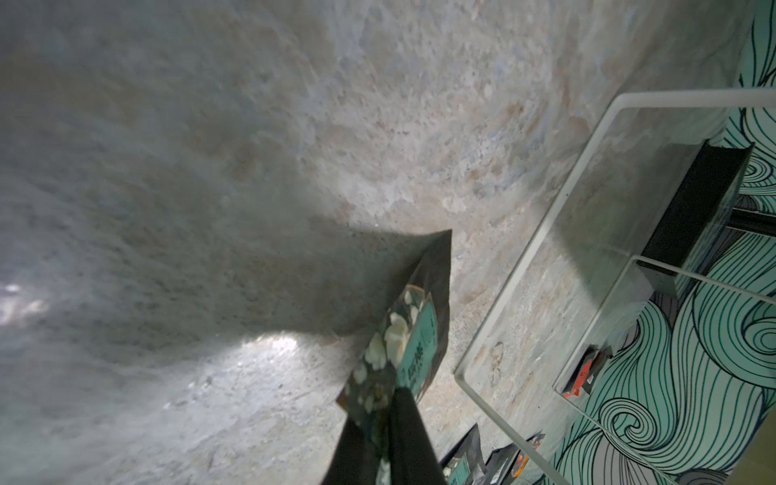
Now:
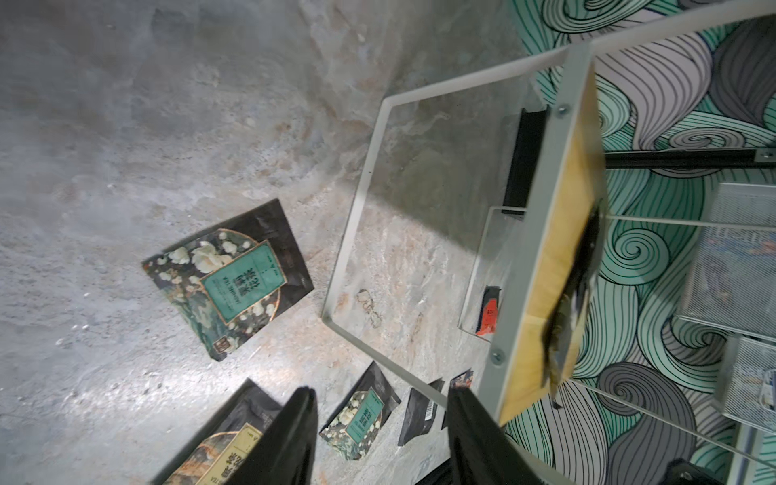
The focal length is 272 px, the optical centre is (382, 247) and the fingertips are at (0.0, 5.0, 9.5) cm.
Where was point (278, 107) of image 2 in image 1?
[522, 76]
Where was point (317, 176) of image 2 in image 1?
[519, 189]
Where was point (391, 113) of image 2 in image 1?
[615, 118]
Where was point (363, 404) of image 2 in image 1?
[453, 473]
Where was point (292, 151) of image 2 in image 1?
[511, 148]
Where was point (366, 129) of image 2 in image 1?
[585, 133]
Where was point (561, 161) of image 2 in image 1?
out of view
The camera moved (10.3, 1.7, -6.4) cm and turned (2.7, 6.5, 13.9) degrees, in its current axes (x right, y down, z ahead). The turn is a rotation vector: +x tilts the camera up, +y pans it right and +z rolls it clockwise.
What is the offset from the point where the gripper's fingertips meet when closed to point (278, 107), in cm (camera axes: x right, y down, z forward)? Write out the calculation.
Match in image 1: (522, 76)
Lens distortion: small
With the camera's turn undone = (522, 76) rotated by (-2.7, -6.5, -13.9) degrees = (442, 77)
Shift in x = 442 - 278 = 164 px
Pixels from centre = 442 - 382 = 60 px
Depth = (focal length × move right - pixels from centre × move ahead) / shift = (272 × 10.3 - 60 × (-6.4)) / 164 = (2801.6 - (-384)) / 164 = 3185.6 / 164 = 19.4 cm
Right of the camera ≈ -7.5 cm
Down from the camera ≈ -9.3 cm
From the fingertips = (right, down, depth) - fingertips = (-7.5, -9.3, 19.4) - (0.0, 5.0, 9.5) = (-7.5, -14.3, 9.9) cm
Between the fingers? no
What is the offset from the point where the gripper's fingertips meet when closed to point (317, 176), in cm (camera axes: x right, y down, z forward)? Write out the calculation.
Match in image 1: (519, 189)
Lens distortion: small
With the camera's turn undone = (519, 189) rotated by (-2.7, -6.5, -13.9) degrees = (466, 179)
Shift in x = 466 - 317 = 149 px
Pixels from centre = 466 - 382 = 84 px
Depth = (focal length × move right - pixels from centre × move ahead) / shift = (272 × 10.3 - 84 × (-6.4)) / 149 = (2801.6 - (-537.6)) / 149 = 3339.2 / 149 = 22.4 cm
Right of the camera ≈ -5.4 cm
Down from the camera ≈ -5.5 cm
From the fingertips = (right, down, depth) - fingertips = (-5.4, -5.5, 22.4) - (0.0, 5.0, 9.5) = (-5.4, -10.5, 12.9) cm
Between the fingers? no
